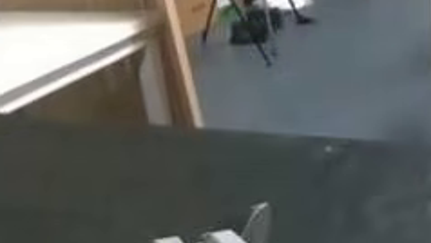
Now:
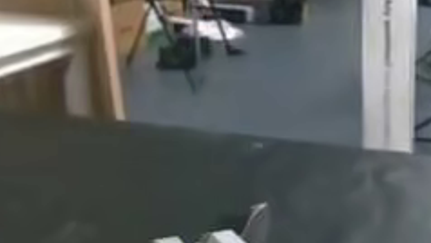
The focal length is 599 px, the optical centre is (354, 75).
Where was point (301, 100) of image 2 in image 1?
[375, 65]
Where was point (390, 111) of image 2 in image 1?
out of view
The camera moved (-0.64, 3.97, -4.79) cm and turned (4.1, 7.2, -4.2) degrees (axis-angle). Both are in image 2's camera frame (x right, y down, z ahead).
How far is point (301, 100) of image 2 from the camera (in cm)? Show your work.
Match in image 1: (375, 65)
Lens distortion: small
Corrected for the turn = (375, 65) rotated by (-4.1, -7.2, 4.2) degrees = (299, 107)
Parallax in y = 107 - 100 = 7 px, too small to triangulate
Estimated depth ≈ 339.1 cm
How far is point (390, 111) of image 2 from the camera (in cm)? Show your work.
Match in image 1: out of view, so can't triangulate
Estimated depth ≈ 133.2 cm
